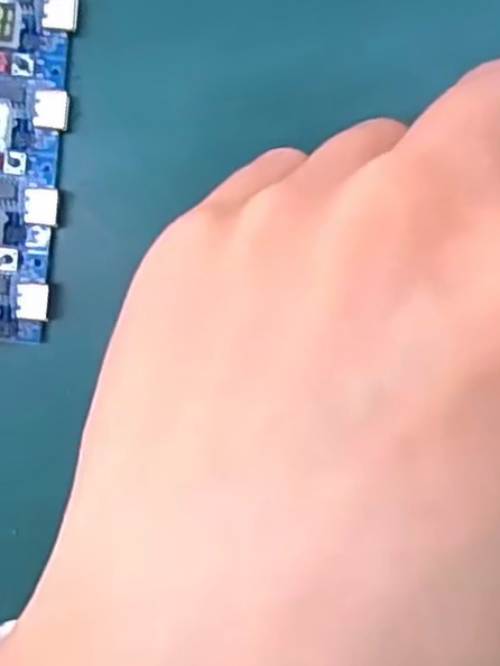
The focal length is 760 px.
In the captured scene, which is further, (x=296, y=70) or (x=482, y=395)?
(x=296, y=70)

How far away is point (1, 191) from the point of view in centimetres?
16.8

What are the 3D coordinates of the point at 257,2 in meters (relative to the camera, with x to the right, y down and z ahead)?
(0.002, -0.076, 0.172)

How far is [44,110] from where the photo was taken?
0.16m

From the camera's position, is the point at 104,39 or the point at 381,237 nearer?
the point at 381,237

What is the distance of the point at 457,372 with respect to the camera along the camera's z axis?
9.1 centimetres

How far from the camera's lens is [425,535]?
92 millimetres

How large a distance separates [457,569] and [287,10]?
13.1cm

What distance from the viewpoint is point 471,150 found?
0.352 ft

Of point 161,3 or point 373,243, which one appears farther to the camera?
point 161,3

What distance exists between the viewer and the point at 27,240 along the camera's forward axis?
0.555 ft

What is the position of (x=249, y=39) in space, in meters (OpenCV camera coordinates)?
(0.000, -0.068, 0.173)

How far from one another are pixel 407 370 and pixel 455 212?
0.02 metres

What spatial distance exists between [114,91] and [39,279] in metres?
0.05

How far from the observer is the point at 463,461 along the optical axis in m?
0.09

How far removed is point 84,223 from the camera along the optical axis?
0.574ft

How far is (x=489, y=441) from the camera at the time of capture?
0.09 meters

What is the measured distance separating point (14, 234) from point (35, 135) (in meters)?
0.02

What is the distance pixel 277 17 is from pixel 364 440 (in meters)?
0.12

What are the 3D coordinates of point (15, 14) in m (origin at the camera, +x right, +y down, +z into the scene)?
(-0.050, -0.068, 0.156)
